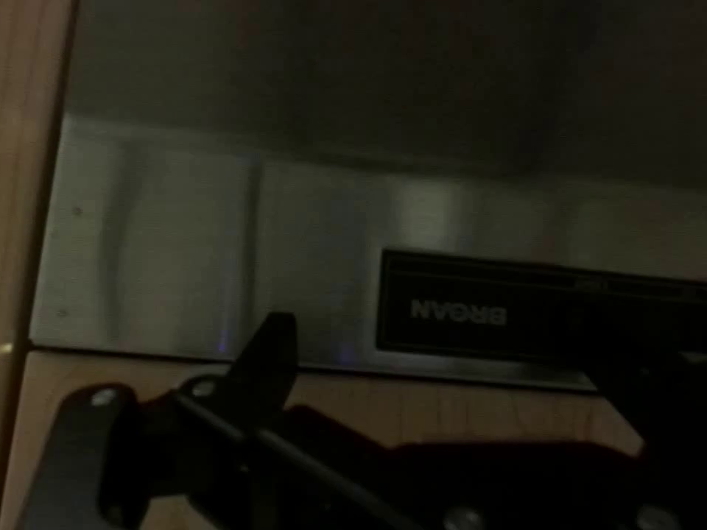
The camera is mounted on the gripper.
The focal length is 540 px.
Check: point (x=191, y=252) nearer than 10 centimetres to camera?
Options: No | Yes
No
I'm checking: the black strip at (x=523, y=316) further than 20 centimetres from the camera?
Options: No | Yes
No
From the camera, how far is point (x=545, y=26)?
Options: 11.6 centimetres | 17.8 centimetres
17.8 centimetres
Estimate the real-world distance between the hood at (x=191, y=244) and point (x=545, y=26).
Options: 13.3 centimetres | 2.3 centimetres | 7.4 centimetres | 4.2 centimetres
13.3 centimetres
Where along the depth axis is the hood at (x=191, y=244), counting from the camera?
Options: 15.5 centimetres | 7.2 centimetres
15.5 centimetres
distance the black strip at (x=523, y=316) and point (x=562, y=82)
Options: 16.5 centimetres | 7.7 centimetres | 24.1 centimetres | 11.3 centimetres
7.7 centimetres
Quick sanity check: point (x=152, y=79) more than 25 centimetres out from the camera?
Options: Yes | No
No
